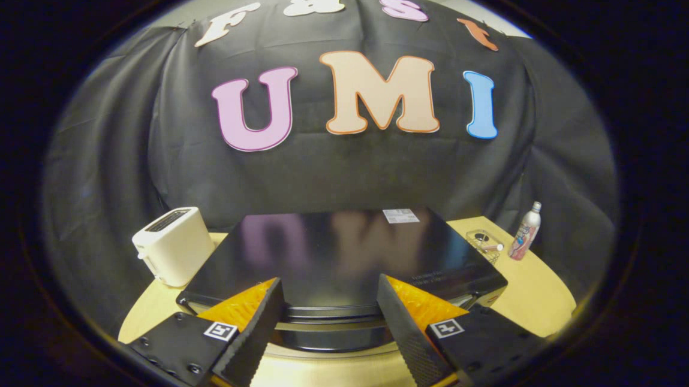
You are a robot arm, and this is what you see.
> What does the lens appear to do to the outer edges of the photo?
The edges are darkened to black and the view is curved, as with a fisheye lens.
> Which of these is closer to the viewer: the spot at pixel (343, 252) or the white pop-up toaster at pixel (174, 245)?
The spot at pixel (343, 252)
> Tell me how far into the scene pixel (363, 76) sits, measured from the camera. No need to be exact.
48 centimeters
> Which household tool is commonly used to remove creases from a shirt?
A clothes iron
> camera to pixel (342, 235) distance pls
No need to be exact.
24 centimeters
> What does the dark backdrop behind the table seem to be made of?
Draped fabric
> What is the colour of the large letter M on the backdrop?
The large letter M is beige with a brownish-orange outline.
